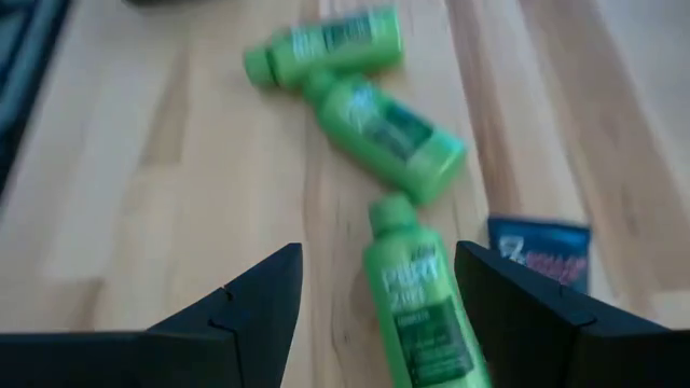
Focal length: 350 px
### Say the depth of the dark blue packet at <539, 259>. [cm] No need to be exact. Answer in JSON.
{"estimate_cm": 16}

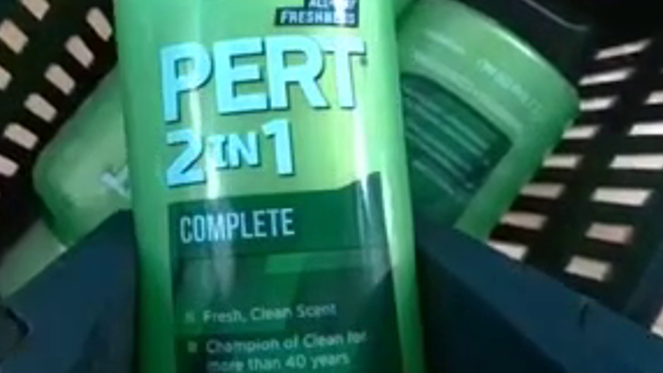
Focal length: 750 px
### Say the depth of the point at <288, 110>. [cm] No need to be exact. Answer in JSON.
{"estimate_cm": 9}

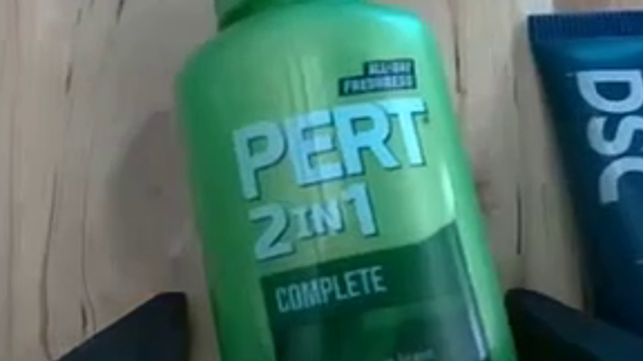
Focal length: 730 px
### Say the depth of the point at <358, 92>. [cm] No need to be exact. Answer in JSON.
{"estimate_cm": 9}

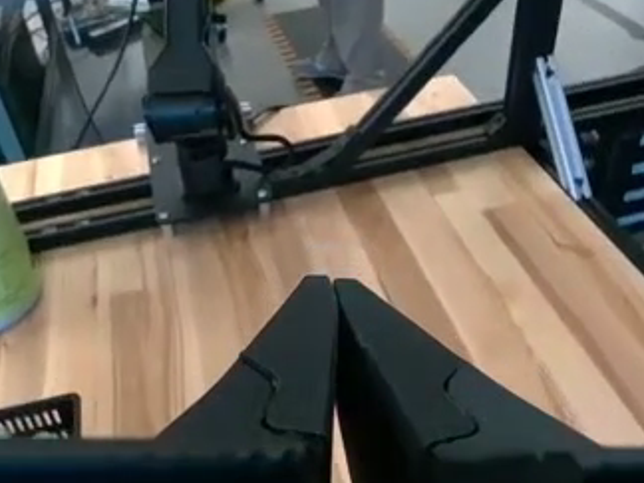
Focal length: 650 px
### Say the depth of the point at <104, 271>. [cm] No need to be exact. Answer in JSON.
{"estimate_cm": 65}

